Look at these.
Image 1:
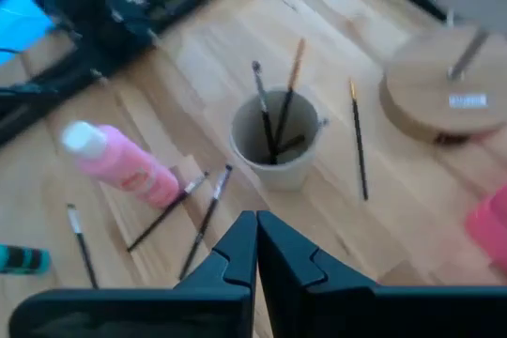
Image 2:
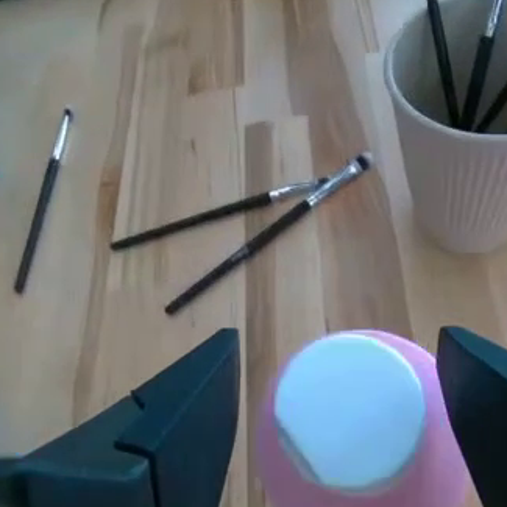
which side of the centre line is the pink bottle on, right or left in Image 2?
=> Right.
